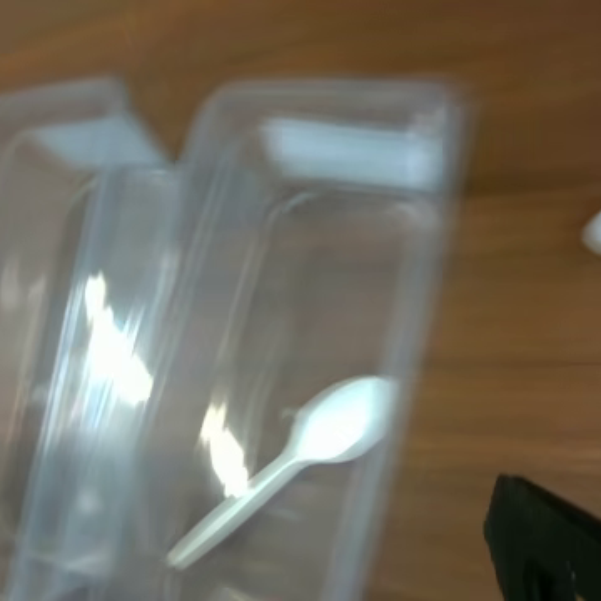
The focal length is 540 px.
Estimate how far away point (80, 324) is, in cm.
41.6
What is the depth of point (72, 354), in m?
0.413
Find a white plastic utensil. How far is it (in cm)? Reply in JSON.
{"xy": [341, 423], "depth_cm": 31.3}
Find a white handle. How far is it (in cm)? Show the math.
Pixel: (237, 508)
Edges: (170, 565), (293, 460)
Span in the image = sqrt((293 - 170)^2 + (565 - 460)^2) = 162 px
Real span ≈ 10.3 cm
Depth = focal length * real span / span in the image = 540 * 10.3 / 162 = 34.3 cm
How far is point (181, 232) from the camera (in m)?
0.385
